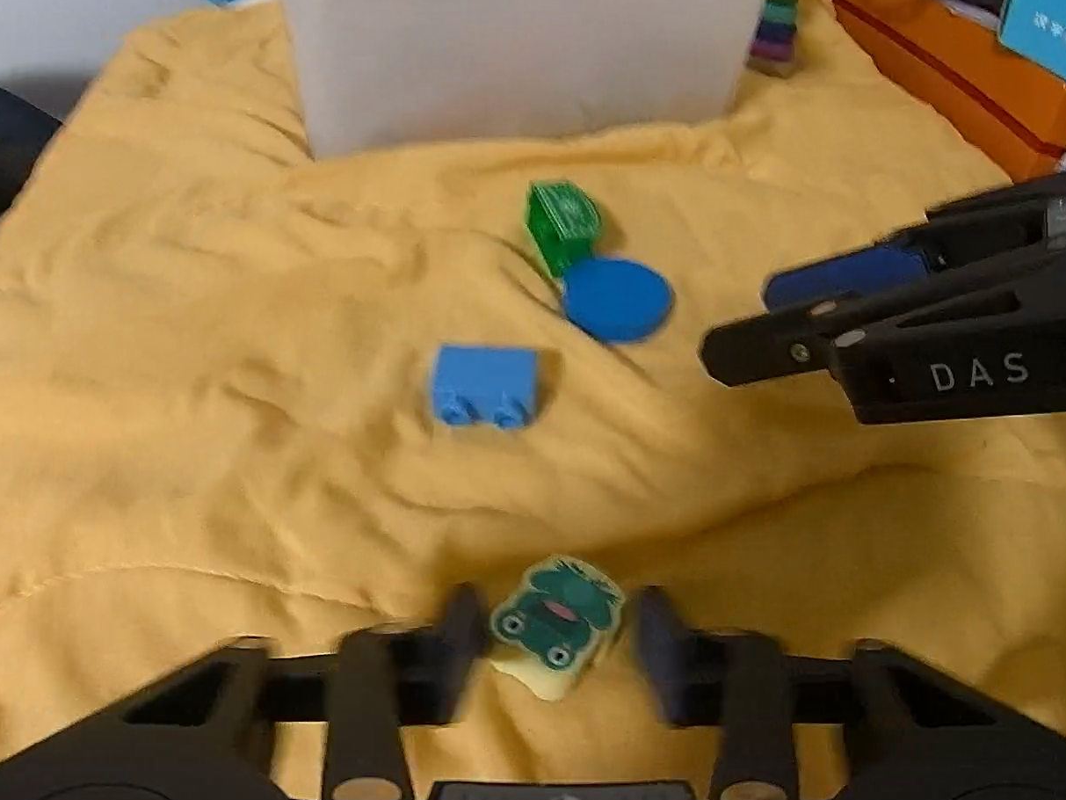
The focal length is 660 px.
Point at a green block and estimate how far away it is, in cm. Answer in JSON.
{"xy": [563, 220], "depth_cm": 22.6}
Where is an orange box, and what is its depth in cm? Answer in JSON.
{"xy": [953, 65], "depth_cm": 35.2}
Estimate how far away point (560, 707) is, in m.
0.14
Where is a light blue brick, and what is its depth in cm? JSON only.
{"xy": [485, 387], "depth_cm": 18.4}
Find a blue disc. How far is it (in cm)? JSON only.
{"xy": [615, 298], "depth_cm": 22.1}
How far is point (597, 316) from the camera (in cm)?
21.6
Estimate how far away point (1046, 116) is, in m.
0.29
